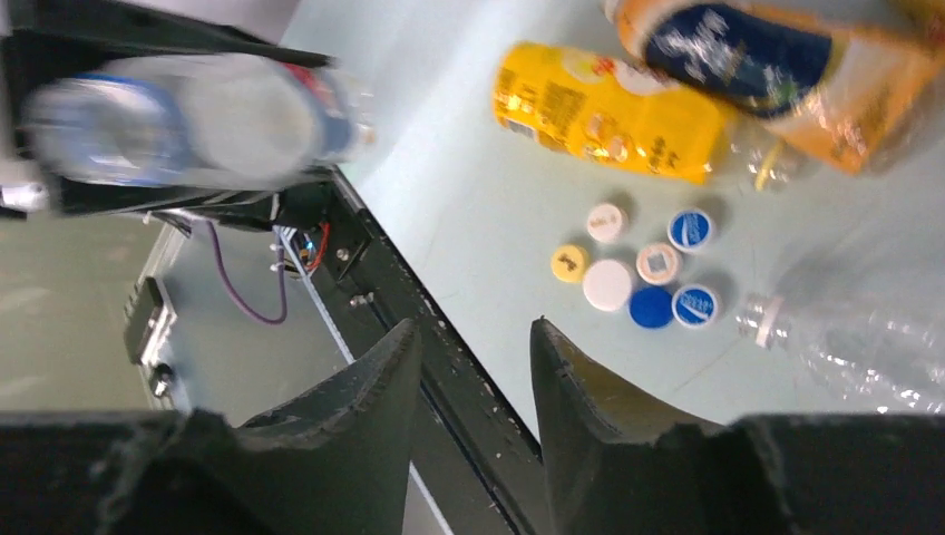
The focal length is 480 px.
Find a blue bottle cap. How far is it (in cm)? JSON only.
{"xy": [651, 301], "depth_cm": 34.0}
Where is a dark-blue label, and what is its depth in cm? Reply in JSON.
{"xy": [749, 60], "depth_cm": 27.3}
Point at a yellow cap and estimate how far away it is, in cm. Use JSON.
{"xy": [568, 259], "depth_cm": 37.9}
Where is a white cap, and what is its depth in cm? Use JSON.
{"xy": [609, 281], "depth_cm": 35.9}
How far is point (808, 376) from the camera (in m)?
0.29
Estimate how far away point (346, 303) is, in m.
0.54
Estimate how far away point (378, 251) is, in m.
0.52
